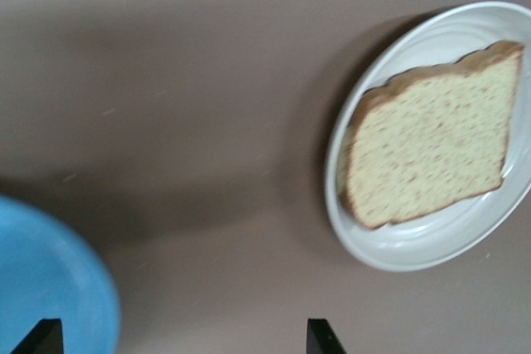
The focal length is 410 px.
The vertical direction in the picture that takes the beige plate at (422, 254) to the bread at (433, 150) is up.
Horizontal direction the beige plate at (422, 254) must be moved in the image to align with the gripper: left.
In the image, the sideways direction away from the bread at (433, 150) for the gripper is left.
